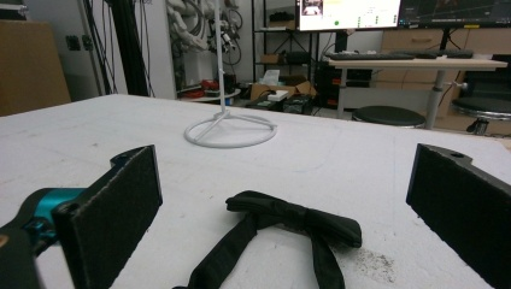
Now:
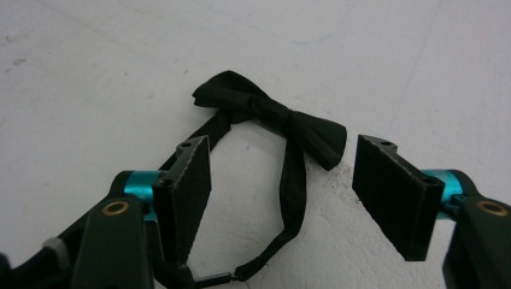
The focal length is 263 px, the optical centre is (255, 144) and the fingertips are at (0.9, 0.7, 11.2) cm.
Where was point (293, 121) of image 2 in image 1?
[312, 215]
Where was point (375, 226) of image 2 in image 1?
out of view
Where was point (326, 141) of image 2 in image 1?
[345, 226]
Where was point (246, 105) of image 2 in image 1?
[270, 206]
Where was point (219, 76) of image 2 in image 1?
[242, 193]
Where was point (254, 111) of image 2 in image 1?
[277, 212]
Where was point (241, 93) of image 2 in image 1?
[264, 199]
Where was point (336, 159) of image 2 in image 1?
[359, 240]
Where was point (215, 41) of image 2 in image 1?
[232, 175]
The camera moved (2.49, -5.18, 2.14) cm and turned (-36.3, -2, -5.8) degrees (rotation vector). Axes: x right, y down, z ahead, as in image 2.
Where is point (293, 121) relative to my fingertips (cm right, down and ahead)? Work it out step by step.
Same point in image 1: (312, 215)
Lens distortion: small
Without the rotation = (312, 215) rotated by (36.3, 2, 5.8) degrees = (325, 49)
Shift in y = 49 - 121 = -72 px
Pixels from centre = 49 - 144 = -95 px
Depth = (focal length · move down - pixels from centre · move ahead) / shift = (263 · (-5.18) - (-95) · 2.14) / (-72) = (-1362.34 - (-203.3)) / (-72) = -1159.04 / (-72) = 16.1 cm
Right of the camera = (x - centre x) · depth / focal length = (293 - 255) · 16.1 / 263 = 2.3 cm
Down from the camera = (y - centre y) · depth / focal length = (121 - 144) · 16.1 / 263 = -1.4 cm
Offset = (right, down, depth) - fingertips = (2.3, -1.4, 16.1) - (0.9, 0.7, 11.2) = (1.4, -2.1, 4.9) cm
Between the fingers? no
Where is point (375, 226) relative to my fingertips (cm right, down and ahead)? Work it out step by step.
Same point in image 1: out of view, so can't triangulate
Depth ≈ 14.7 cm
Right of the camera = (x - centre x) · depth / focal length = (375 - 255) · 14.7 / 263 = 6.7 cm
Down from the camera = (y - centre y) · depth / focal length = (226 - 144) · 14.7 / 263 = 4.6 cm
Offset = (right, down, depth) - fingertips = (6.7, 4.6, 14.7) - (0.9, 0.7, 11.2) = (5.8, 3.9, 3.5) cm
Between the fingers? no
